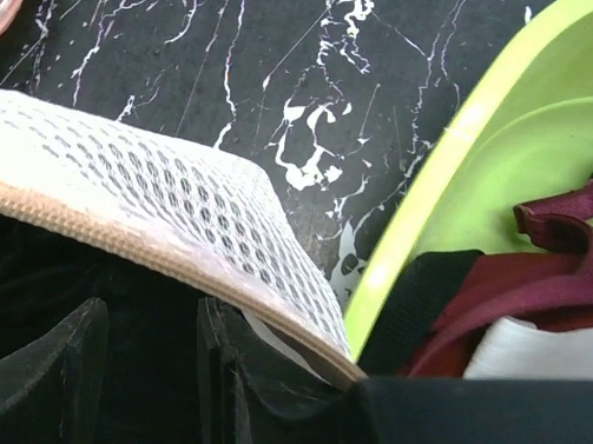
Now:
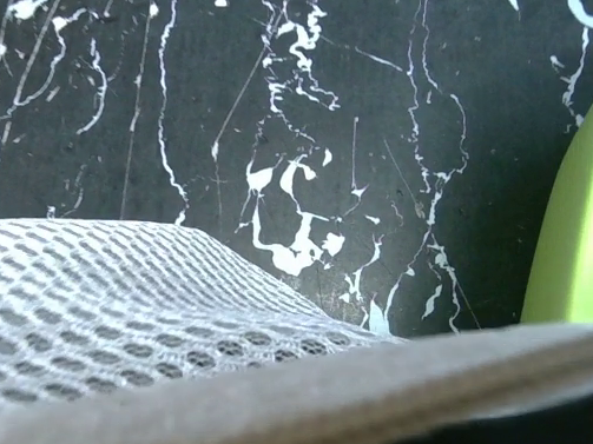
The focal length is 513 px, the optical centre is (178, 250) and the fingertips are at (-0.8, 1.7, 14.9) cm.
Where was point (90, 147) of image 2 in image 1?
[171, 56]
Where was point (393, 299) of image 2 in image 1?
[363, 223]
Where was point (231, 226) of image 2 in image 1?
[262, 143]
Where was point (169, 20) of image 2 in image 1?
out of view
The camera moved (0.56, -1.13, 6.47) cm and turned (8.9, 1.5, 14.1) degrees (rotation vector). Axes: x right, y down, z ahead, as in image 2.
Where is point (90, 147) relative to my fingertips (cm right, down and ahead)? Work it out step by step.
Match in image 1: (171, 56)
Lens distortion: small
With the camera's turn undone = (171, 56) rotated by (-8.9, -1.5, -14.1) degrees = (123, 150)
Shift in x = 123 − 90 = 33 px
Pixels from centre = 123 − 178 = -55 px
Depth = (focal length × move right − pixels from centre × move ahead) ÷ shift = (513 × 0.56 − (-55) × 6.47) ÷ 33 = (287.28 − (-355.85)) ÷ 33 = 643.13 ÷ 33 = 19.5 cm
Right of the camera = (x − centre x) × depth ÷ focal length = (90 − 178) × 19.5 ÷ 513 = -3.3 cm
Down from the camera = (y − centre y) × depth ÷ focal length = (147 − 250) × 19.5 ÷ 513 = -3.9 cm
Offset = (right, down, depth) − fingertips = (-3.3, -3.9, 19.5) − (-0.8, 1.7, 14.9) = (-2.5, -5.6, 4.6) cm
Would closing now pinch that exact spot? no
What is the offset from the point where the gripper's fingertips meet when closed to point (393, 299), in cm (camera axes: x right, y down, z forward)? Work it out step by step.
Match in image 1: (363, 223)
Lens distortion: small
With the camera's turn undone = (363, 223) rotated by (-8.9, -1.5, -14.1) degrees = (345, 260)
Shift in x = 345 − 393 = -48 px
Pixels from centre = 345 − 178 = 167 px
Depth = (focal length × move right − pixels from centre × move ahead) ÷ shift = (513 × 0.56 − 167 × 6.47) ÷ (-48) = (287.28 − 1080.49) ÷ (-48) = -793.21 ÷ (-48) = 16.5 cm
Right of the camera = (x − centre x) × depth ÷ focal length = (393 − 178) × 16.5 ÷ 513 = 6.9 cm
Down from the camera = (y − centre y) × depth ÷ focal length = (299 − 250) × 16.5 ÷ 513 = 1.6 cm
Offset = (right, down, depth) − fingertips = (6.9, 1.6, 16.5) − (-0.8, 1.7, 14.9) = (7.7, -0.1, 1.6) cm
Would closing now pinch that exact spot? no
